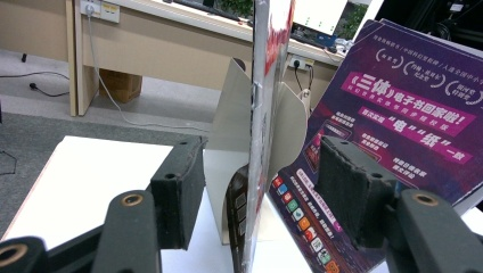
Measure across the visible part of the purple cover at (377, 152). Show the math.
Physical span ≈ 17.8 cm
Edge pixels: (311, 114), (459, 200)
Span in pixels = √((459 − 311)² + (200 − 114)²) = 171 px
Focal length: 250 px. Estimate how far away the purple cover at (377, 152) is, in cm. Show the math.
Distance from the camera = focal length × physical span ÷ span in pixels = 250 × 17.8 ÷ 171 = 26.0 cm
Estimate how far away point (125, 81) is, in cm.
170.5
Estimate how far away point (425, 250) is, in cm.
5.0
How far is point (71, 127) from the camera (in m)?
1.38
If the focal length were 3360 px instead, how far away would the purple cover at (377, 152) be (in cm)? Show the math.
Distance from the camera = focal length × physical span ÷ span in pixels = 3360 × 17.8 ÷ 171 = 349.8 cm
